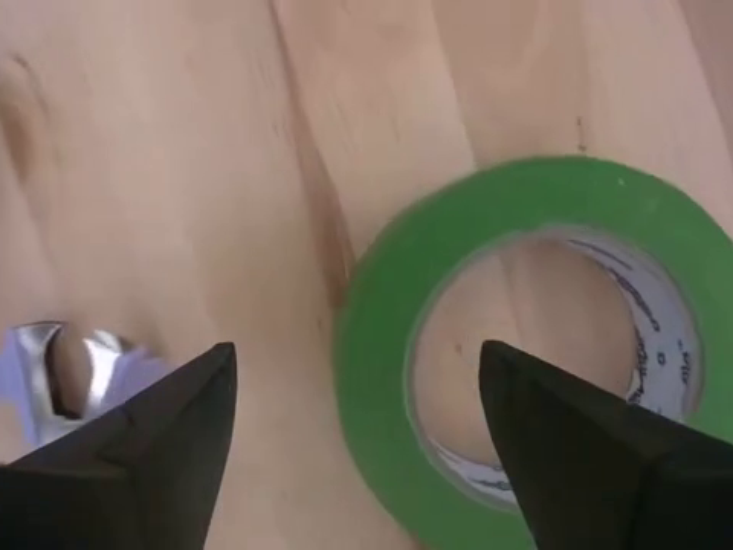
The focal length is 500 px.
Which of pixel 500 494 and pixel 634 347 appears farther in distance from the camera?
pixel 634 347

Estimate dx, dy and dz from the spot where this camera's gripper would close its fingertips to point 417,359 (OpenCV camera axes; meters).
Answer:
(0.017, 0.009, 0.057)

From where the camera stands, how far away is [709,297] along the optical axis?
0.480 ft

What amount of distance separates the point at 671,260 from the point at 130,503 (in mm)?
147

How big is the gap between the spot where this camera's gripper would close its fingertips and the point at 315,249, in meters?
0.059

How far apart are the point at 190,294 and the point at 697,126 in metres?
0.176

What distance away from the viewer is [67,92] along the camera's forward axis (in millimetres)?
145

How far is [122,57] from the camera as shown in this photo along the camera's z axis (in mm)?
146

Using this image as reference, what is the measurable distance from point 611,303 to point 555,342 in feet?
0.077

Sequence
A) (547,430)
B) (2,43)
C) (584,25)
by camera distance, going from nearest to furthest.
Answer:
(547,430) → (2,43) → (584,25)

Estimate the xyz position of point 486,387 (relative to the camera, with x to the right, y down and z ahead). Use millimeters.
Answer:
(25, 24, 107)

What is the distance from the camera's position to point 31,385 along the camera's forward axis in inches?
5.48

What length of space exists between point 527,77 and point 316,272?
0.093m

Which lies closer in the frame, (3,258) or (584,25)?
(3,258)

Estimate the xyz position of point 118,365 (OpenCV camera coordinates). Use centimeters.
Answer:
(-7.3, 2.7, 13.9)

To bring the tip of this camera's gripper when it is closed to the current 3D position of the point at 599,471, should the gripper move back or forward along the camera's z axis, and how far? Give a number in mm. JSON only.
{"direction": "back", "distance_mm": 37}

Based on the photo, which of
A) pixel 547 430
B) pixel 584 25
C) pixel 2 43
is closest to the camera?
pixel 547 430

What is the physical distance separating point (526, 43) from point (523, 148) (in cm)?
3.4

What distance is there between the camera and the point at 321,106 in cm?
15.7

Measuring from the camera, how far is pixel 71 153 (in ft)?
0.480

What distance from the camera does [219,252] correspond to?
15.4cm

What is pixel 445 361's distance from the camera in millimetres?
168

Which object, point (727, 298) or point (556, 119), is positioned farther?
point (556, 119)

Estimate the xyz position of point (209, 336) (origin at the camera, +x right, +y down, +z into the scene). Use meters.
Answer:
(-0.051, 0.020, 0.156)

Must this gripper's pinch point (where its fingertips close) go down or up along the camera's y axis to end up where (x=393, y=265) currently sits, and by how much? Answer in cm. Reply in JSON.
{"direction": "up", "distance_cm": 2.2}

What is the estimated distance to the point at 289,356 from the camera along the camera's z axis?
0.160 m

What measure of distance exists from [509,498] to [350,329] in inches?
2.79
